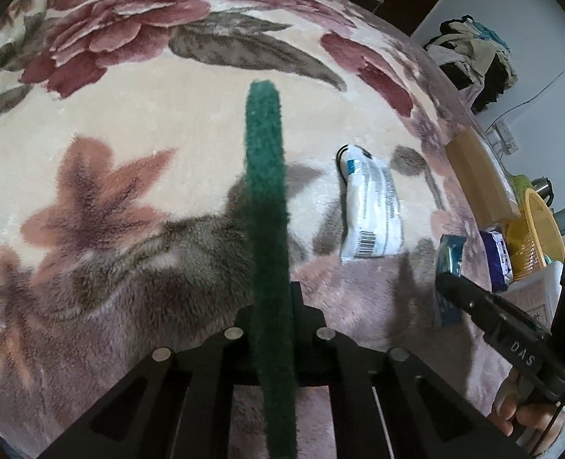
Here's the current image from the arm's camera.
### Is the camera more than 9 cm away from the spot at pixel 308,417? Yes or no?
yes

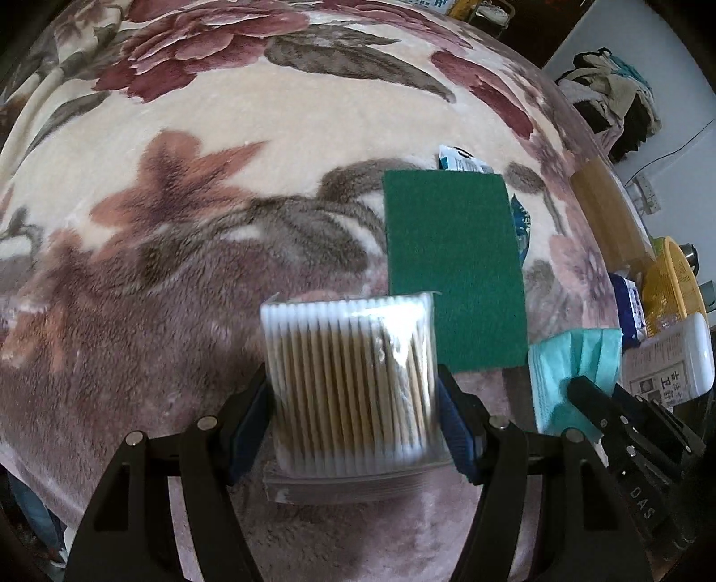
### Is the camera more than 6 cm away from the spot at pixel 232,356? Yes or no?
yes

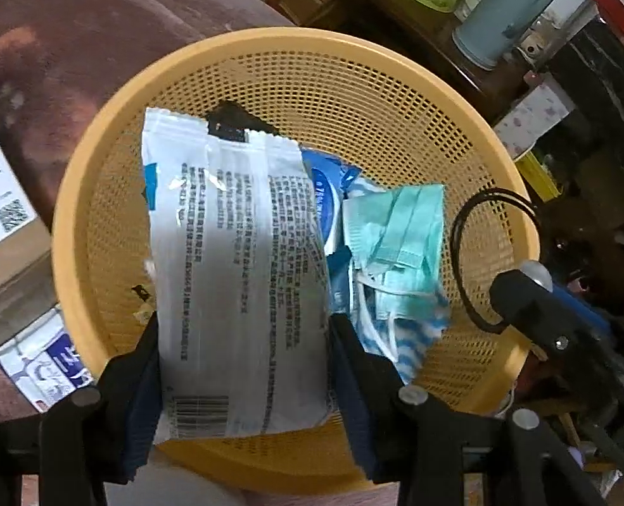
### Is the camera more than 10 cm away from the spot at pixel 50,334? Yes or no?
yes

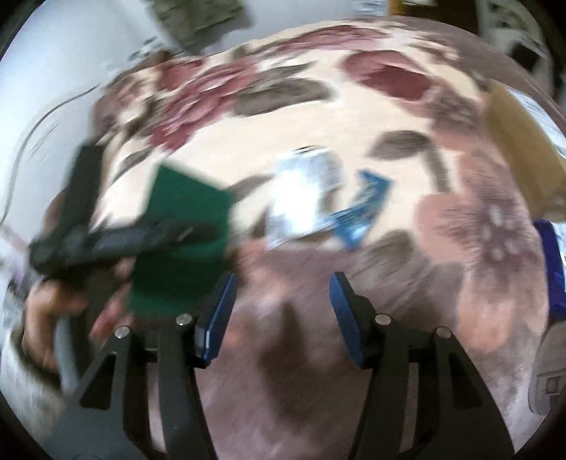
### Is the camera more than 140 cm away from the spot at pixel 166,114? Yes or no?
no

